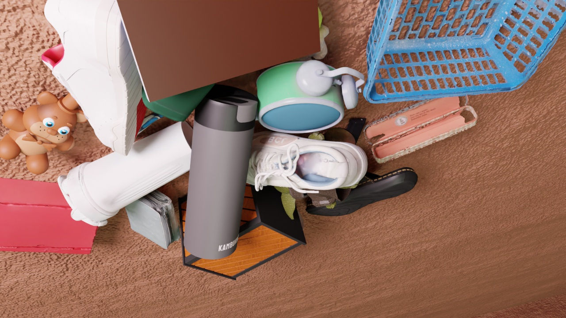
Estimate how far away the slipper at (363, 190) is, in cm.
82.3
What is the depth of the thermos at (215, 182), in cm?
58.2
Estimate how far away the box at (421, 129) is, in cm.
70.7
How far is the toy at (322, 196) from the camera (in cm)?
67.8
